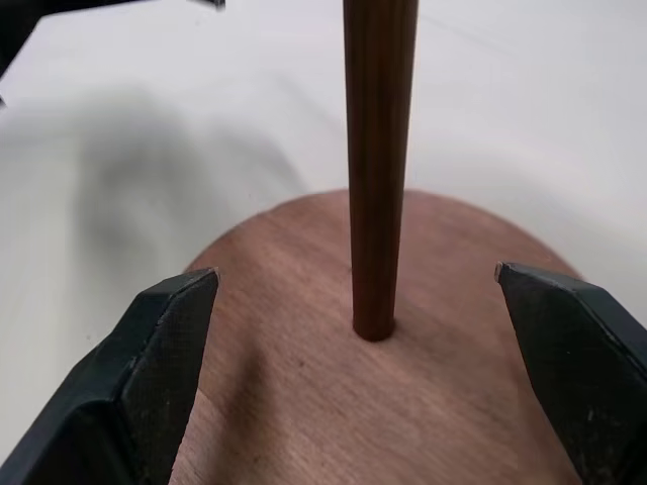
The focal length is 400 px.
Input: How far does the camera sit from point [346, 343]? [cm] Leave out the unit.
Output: 11.9
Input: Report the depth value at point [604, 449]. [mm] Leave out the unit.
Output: 64
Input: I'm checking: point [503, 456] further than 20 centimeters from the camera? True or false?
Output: False
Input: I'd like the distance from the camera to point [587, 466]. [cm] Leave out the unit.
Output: 6.8
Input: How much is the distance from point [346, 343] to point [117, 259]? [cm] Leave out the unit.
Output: 10.8
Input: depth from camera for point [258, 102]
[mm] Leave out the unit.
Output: 260
